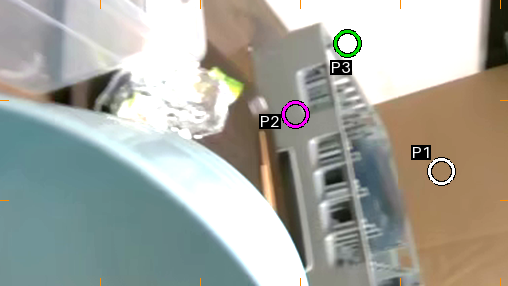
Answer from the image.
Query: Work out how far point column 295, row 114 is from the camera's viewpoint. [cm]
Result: 55.0 cm
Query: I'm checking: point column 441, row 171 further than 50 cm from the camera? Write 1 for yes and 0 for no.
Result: 1
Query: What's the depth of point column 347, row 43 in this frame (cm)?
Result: 89.8 cm
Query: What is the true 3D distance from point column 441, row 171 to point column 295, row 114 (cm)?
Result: 68.2 cm
